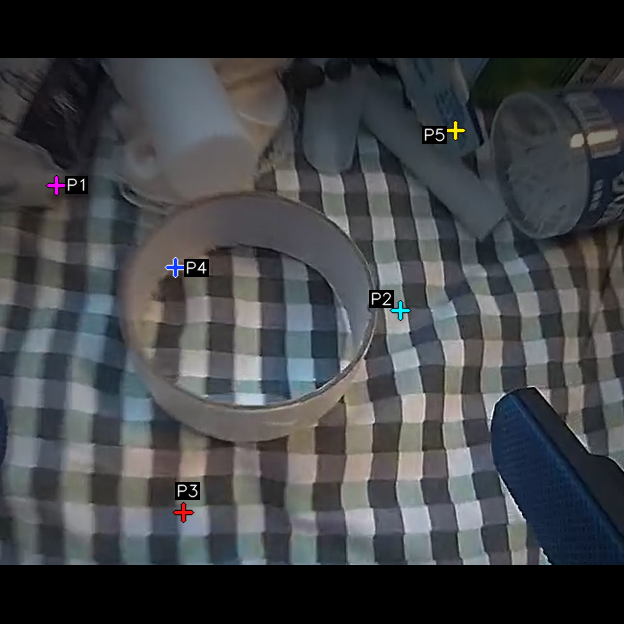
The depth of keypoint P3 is 6.9 inches.
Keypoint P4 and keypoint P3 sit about 3.4 inches from each other.
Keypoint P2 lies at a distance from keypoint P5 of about 2.9 inches.
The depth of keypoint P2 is 8.6 inches.
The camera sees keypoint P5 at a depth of 8.6 inches.
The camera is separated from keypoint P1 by 7.8 inches.
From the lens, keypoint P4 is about 8.2 inches away.
